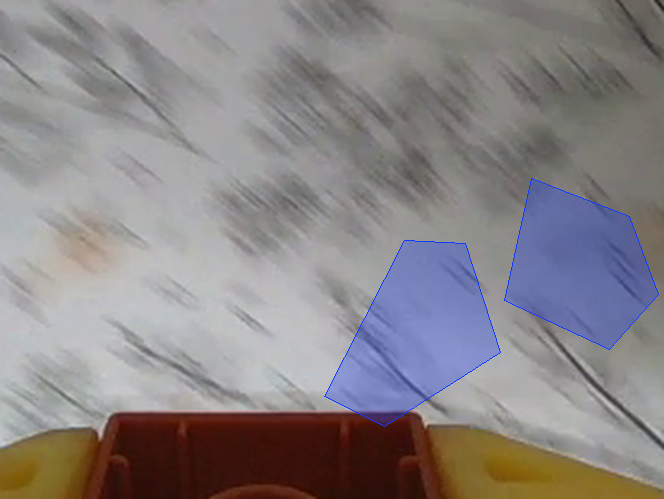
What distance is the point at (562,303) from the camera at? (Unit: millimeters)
149
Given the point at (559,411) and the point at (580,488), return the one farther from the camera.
point at (559,411)
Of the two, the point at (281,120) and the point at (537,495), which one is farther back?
point at (281,120)
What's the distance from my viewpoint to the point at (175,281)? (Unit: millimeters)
168
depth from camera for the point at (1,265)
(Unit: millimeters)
178
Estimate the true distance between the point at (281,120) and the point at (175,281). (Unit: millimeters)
35
